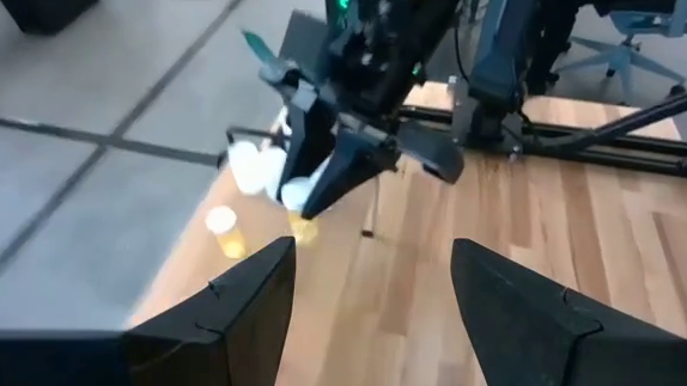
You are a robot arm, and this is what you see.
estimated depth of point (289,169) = 11.5 in.
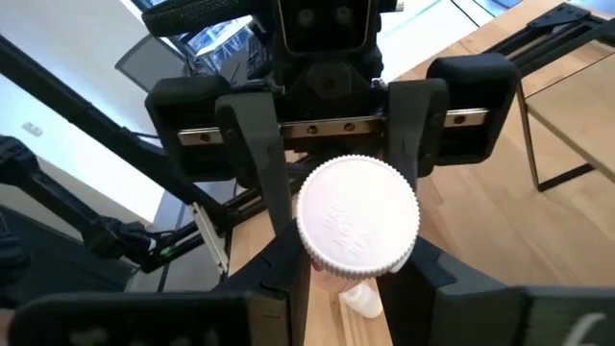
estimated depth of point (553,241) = 13.4 in.
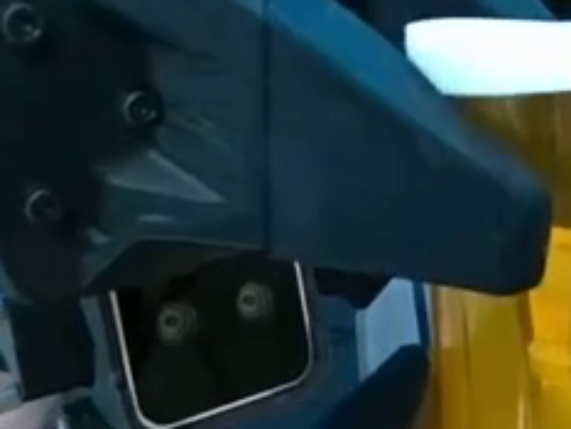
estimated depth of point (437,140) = 3.3 in.
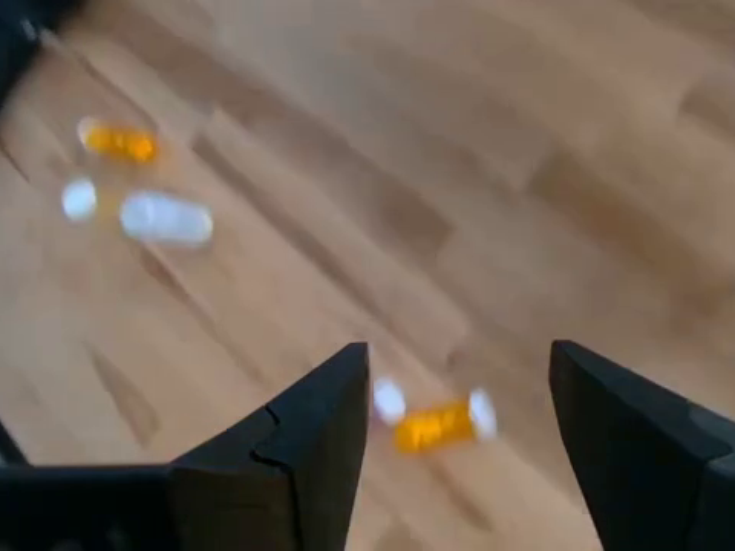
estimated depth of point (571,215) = 12.0 in.
